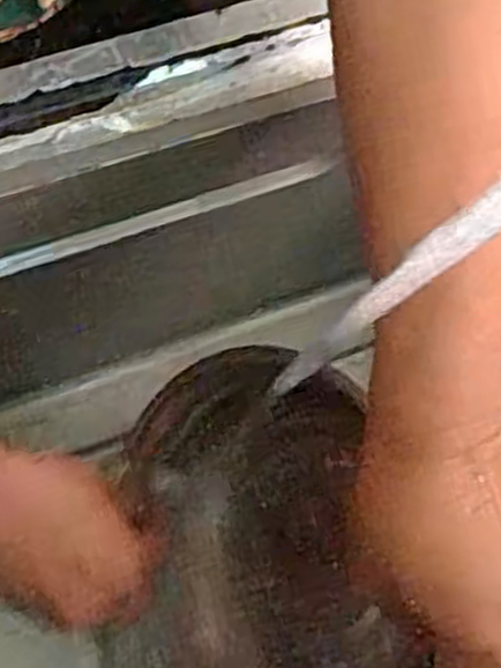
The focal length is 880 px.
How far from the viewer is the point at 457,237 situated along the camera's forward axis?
0.697ft

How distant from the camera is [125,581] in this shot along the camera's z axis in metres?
0.389

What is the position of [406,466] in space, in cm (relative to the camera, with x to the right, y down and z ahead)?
(5.3, 4.4, 30.9)

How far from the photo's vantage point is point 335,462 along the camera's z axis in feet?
1.462

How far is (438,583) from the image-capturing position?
30.6cm

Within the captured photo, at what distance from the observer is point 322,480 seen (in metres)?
0.448

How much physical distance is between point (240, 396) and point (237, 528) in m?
0.068

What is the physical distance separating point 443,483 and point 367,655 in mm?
149

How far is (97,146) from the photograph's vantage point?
13.94 inches

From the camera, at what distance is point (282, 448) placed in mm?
457

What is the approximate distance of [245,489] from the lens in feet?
1.518

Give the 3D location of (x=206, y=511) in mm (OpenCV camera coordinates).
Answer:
(-24, 92, 469)

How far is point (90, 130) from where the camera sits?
13.85 inches

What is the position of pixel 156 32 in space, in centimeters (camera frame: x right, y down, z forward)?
(-4.0, -12.6, 36.2)
